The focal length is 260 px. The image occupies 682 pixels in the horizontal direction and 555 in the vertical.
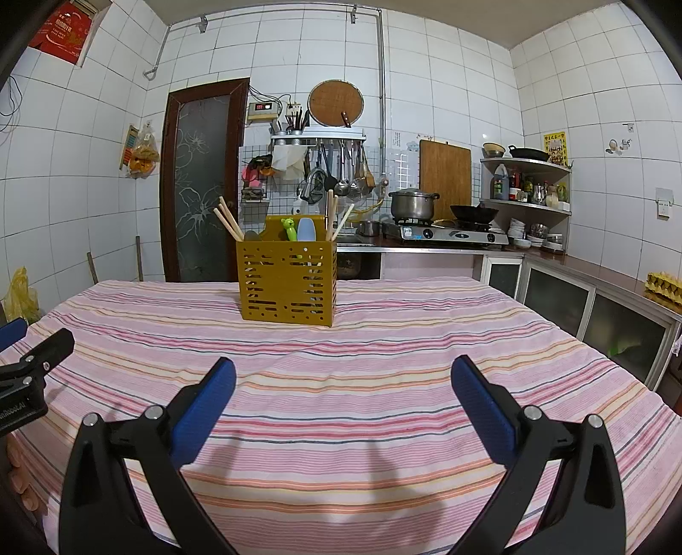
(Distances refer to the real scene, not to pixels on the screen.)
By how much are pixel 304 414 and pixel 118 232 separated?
6.236ft

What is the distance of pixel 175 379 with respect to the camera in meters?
0.239

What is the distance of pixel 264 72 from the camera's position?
4.403ft

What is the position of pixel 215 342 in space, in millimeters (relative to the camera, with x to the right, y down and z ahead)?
(-175, 85, 327)

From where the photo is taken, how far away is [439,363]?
28.6 cm

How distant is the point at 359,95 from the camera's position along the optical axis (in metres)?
1.459

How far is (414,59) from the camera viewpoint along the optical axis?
1.419m

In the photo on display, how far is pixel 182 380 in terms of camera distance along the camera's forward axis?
241mm

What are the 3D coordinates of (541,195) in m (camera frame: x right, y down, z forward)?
(1.408, -0.598, 1.392)

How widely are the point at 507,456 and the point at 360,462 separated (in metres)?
0.142

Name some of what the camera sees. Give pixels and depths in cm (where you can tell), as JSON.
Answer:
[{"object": "egg tray", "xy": [664, 287]}, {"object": "striped cloth", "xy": [384, 384], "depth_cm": 25.7}, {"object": "yellow utensil box", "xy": [288, 282], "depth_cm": 39.1}]

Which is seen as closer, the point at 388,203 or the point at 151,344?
the point at 151,344

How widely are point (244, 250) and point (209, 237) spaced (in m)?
1.496

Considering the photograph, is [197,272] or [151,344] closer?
[151,344]

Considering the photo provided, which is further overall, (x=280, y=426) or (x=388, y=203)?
(x=388, y=203)

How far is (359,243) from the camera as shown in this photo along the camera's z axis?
1.298 m

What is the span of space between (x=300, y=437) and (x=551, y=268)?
57.92 inches

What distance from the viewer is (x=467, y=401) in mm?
88
